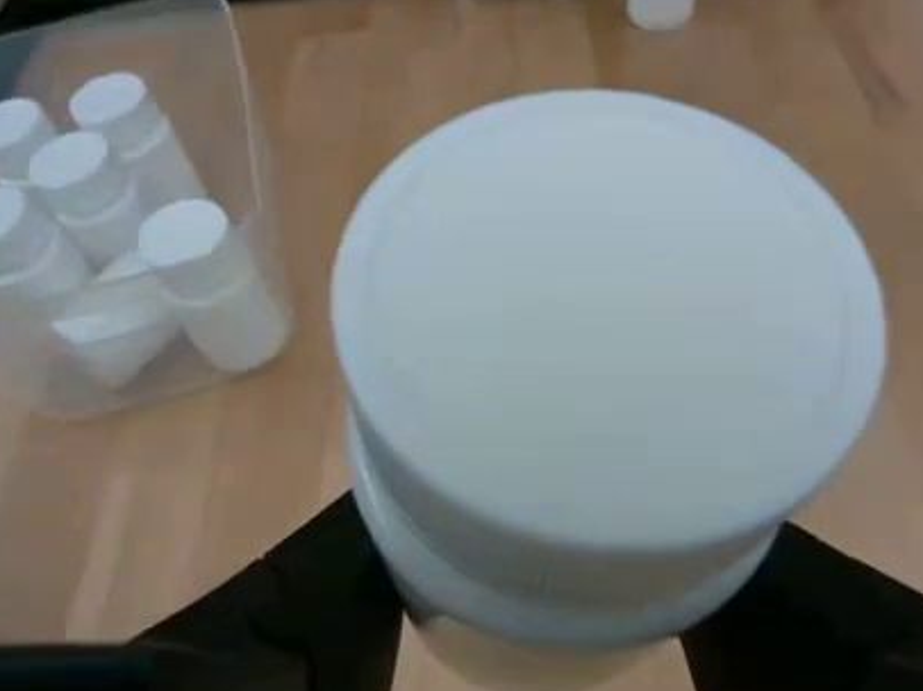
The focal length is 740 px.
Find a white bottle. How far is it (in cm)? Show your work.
Location: (114, 107)
Opposite edges: (119, 157), (170, 123)
Apparent size = √((170 − 119)² + (157 − 123)²) = 61 px
Physical size ≈ 2.9 cm
Distance = focal length × physical size ÷ apparent size = 740 × 2.9 ÷ 61 = 35.2 cm
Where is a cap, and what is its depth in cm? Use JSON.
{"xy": [7, 128], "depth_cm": 33.8}
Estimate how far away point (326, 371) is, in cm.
33.2
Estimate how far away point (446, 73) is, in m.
0.443
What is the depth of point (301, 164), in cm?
41.4
